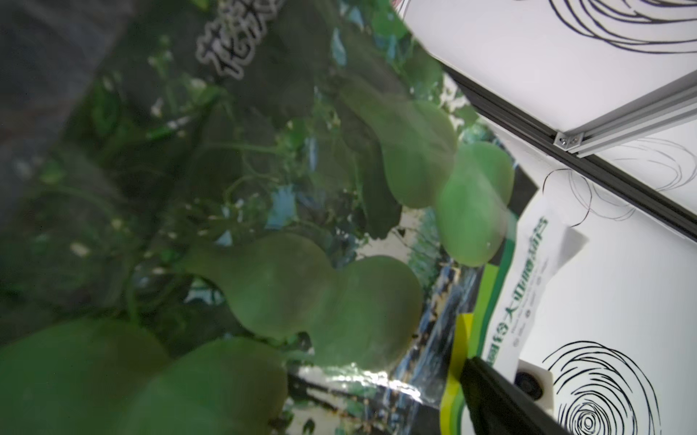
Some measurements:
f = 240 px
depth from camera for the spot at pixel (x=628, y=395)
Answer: About 19.8 inches from the camera.
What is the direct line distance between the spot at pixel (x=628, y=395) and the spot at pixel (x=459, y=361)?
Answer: It's about 28.9 inches.
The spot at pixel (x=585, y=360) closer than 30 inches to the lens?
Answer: Yes
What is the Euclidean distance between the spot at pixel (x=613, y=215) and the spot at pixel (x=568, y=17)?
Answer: I get 16.6 inches.
